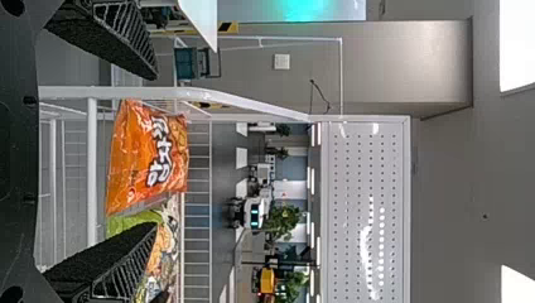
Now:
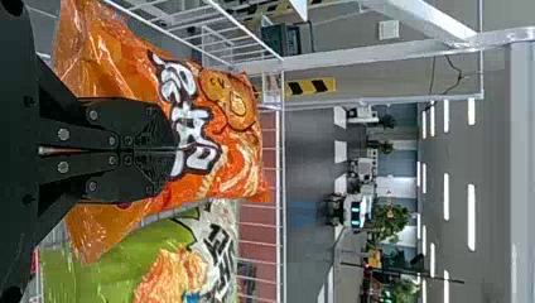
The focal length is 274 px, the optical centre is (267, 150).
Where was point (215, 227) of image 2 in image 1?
[170, 217]
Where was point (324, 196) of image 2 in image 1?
[227, 200]
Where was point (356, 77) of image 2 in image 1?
[256, 98]
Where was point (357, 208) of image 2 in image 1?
[256, 211]
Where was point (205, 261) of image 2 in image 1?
[169, 234]
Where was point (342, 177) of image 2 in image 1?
[243, 182]
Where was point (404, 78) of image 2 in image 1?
[292, 102]
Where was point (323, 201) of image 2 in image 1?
[226, 205]
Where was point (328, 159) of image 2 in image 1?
[230, 166]
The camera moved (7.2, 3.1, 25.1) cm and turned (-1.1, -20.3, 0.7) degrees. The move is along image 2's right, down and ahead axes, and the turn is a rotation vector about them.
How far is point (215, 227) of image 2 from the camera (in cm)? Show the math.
Match in image 1: (170, 217)
Lens distortion: small
Corrected for the turn = (170, 217) rotated by (1.1, 20.3, -0.7) degrees = (272, 208)
Disparity in x = 272 - 215 = 57 px
Pixels from centre = 272 - 267 = 5 px
Depth = (focal length * move right - pixels from centre * move ahead) / disparity = (274 * 7.2 - 5 * 25.1) / 57 = (1972.8 - 125.5) / 57 = 1847.3 / 57 = 32.4 cm
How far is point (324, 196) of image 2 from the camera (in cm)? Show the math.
Match in image 1: (227, 200)
Lens distortion: small
Corrected for the turn = (227, 200) rotated by (1.1, 20.3, -0.7) degrees = (326, 195)
Disparity in x = 326 - 324 = 2 px, too small to triangulate
Estimated depth ≈ 597.6 cm
